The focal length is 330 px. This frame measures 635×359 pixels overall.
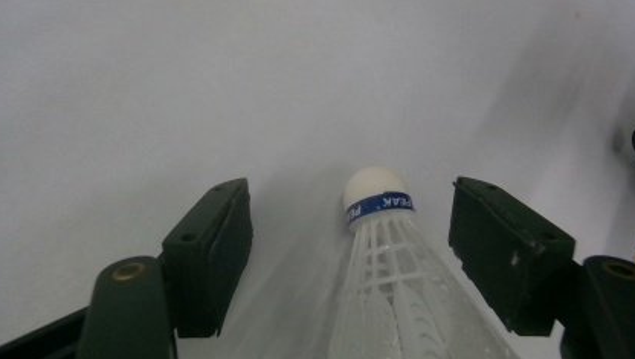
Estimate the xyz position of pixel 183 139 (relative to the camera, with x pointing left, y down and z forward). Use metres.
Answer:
(0.051, -0.015, 0.126)

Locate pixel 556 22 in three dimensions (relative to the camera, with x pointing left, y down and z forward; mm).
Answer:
(-160, -105, 219)

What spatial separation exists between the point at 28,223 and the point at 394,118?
0.482 feet

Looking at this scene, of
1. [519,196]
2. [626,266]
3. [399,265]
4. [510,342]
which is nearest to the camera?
[626,266]

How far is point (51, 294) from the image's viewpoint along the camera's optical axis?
0.102 m

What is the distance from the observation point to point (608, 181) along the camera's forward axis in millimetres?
196

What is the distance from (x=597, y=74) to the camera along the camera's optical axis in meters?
0.219

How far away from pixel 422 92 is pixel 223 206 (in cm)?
12.8

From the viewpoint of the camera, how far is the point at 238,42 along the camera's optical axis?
0.470 feet

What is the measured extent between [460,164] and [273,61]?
0.103m

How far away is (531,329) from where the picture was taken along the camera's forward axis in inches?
2.77

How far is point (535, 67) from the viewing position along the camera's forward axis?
20.2cm

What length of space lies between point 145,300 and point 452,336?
0.074m

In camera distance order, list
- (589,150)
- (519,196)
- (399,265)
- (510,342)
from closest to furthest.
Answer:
(399,265) < (510,342) < (519,196) < (589,150)

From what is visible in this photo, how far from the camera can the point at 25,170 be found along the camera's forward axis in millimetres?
108

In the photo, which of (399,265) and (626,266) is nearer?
(626,266)

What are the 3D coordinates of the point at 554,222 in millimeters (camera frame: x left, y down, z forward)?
(-128, 23, 176)

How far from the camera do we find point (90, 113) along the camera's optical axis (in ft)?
0.387

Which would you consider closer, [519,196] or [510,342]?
[510,342]

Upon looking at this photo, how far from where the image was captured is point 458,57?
183 mm

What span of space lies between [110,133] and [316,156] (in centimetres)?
7.8

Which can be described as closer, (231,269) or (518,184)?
(231,269)

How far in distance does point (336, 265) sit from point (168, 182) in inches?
2.82
